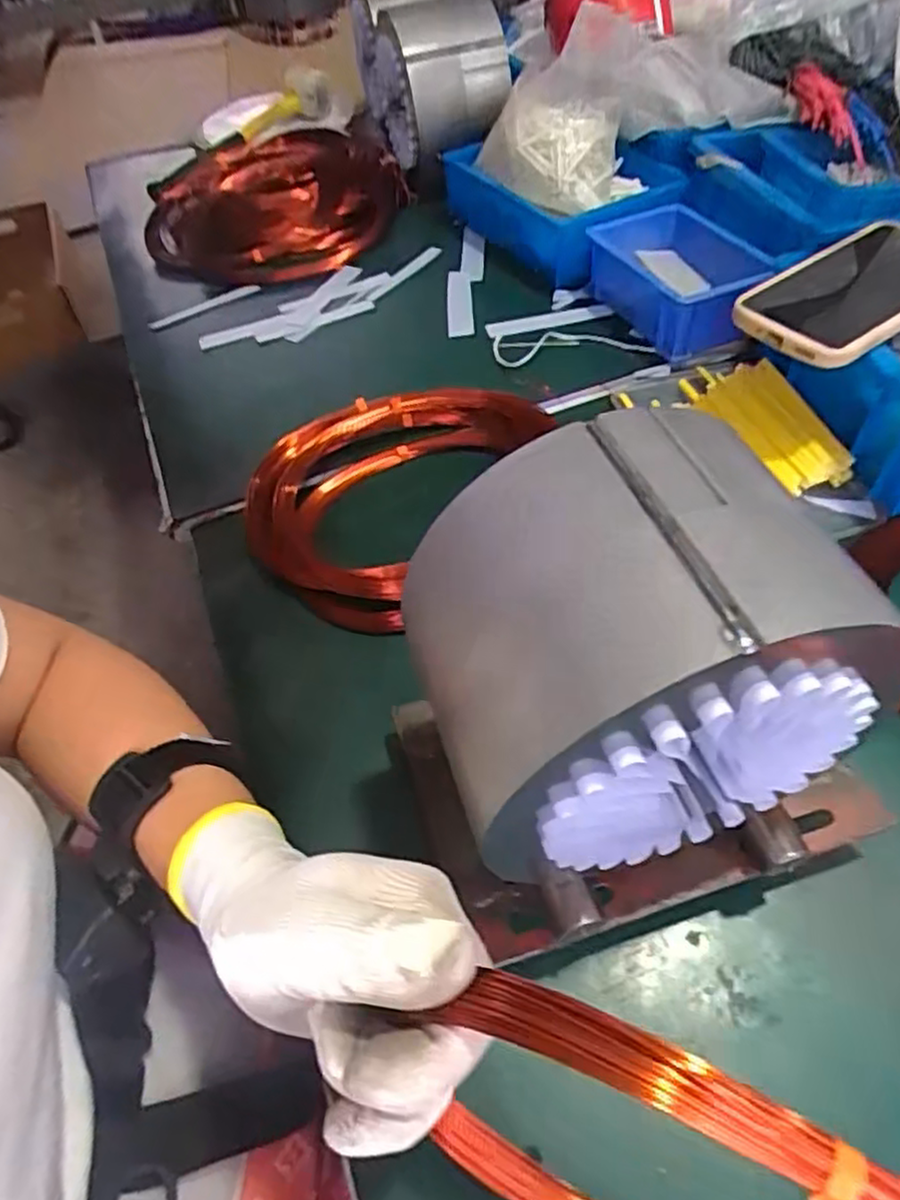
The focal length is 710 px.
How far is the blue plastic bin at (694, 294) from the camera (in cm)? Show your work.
Opposite edges: (589, 243), (739, 335)
Physical size ≈ 14.3 cm
Size in pixels = √((739 - 589)² + (335 - 243)²) = 176 px
Distance from the camera = focal length · physical size / size in pixels = 710 · 14.3 / 176 = 57.7 cm
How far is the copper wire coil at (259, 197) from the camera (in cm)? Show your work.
Opposite edges: (145, 241), (402, 182)
Physical size ≈ 28.2 cm
Size in pixels = √((402 - 145)² + (241 - 182)²) = 264 px
Distance from the camera = focal length · physical size / size in pixels = 710 · 28.2 / 264 = 75.8 cm
